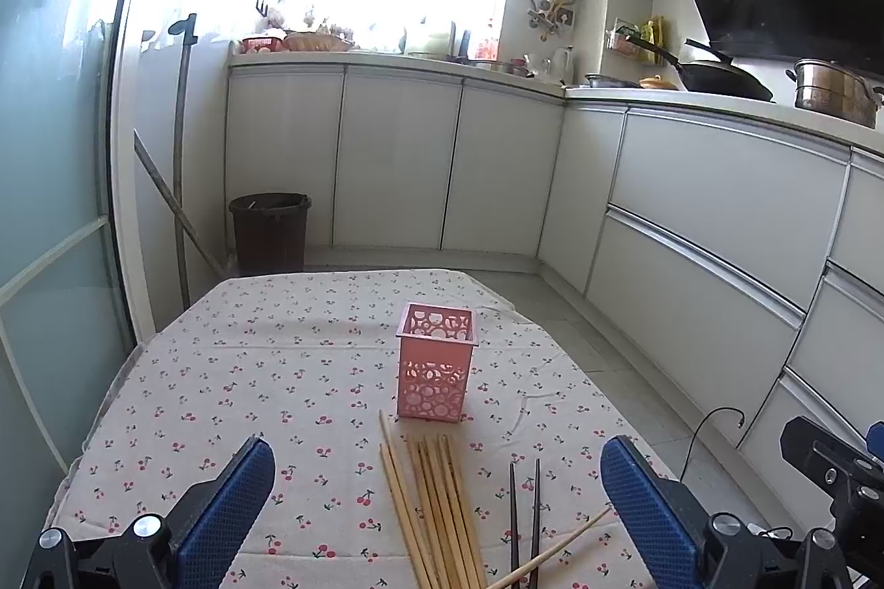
[request] If this photo were printed on thin paper and viewed from the front, which side would the cherry-print cloth near (282, 359) be on, left or right?
[reply] Left.
[request] If the image is split into two equal columns numbered 0 and 1 from the left, which holds the dark bin near (268, 220), column 1 or column 0?
[reply] Column 0.
